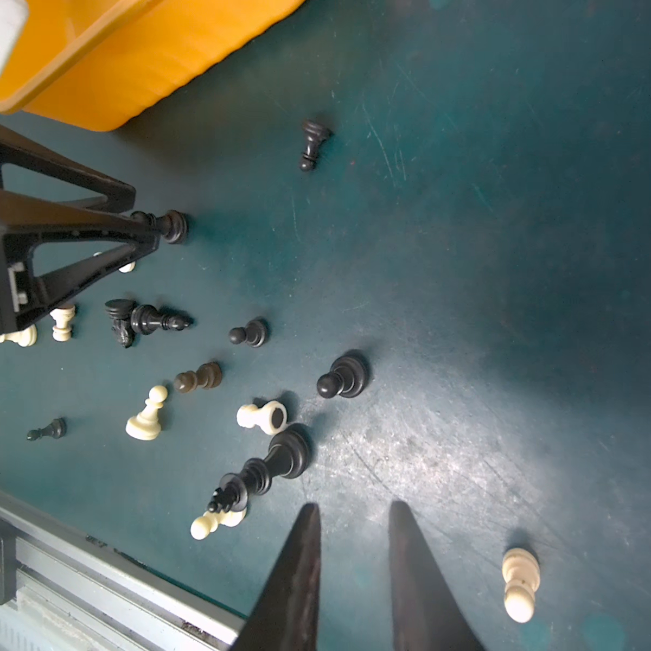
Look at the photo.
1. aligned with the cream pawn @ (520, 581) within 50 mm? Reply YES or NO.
NO
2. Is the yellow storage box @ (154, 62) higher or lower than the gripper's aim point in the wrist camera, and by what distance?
up 117 mm
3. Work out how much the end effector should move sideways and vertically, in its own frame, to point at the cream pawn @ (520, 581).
right 74 mm, down 73 mm
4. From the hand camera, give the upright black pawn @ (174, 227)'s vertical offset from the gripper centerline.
up 31 mm
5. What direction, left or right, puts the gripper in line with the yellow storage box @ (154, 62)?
left
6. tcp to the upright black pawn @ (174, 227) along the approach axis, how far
178 mm
